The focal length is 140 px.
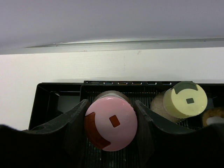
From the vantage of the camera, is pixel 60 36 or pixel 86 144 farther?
pixel 60 36

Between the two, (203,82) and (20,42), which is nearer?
(203,82)

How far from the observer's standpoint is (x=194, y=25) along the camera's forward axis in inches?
12.19

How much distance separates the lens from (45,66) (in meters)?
0.338

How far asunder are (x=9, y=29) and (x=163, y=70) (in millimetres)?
365

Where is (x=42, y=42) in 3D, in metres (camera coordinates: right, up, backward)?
(-0.181, 0.110, -0.362)

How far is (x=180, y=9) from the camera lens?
0.870 ft

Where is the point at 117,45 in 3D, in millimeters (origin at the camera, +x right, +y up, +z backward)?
(16, 97, -351)

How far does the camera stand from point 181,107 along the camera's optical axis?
177 mm

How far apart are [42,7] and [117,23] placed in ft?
0.497

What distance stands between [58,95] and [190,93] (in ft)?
0.828

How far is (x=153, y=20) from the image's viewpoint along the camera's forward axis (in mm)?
293

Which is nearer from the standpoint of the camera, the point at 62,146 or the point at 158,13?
the point at 62,146

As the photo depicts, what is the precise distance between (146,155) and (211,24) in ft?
1.124

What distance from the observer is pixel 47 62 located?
0.341 metres

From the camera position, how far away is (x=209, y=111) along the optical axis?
261 millimetres

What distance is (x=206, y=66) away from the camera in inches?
12.23
